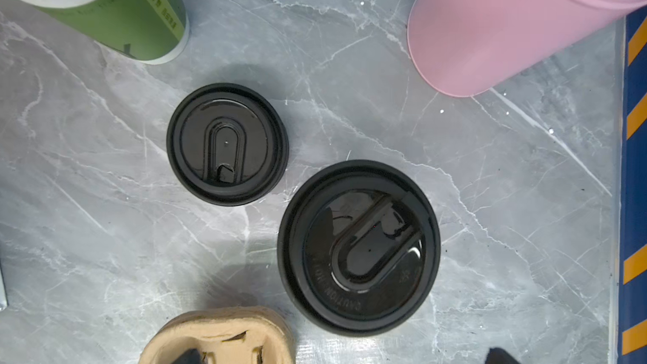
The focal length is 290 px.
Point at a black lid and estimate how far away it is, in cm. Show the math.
Pixel: (360, 240)
Endpoints: (278, 243), (439, 251)
Apparent span = sqrt((439 - 278)^2 + (251 - 243)^2) = 161 px
Physical span: about 8.4 cm
Distance = focal length * physical span / apparent span = 290 * 8.4 / 161 = 15.1 cm
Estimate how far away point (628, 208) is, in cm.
34.6
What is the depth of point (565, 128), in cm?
28.9
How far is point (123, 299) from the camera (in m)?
0.245
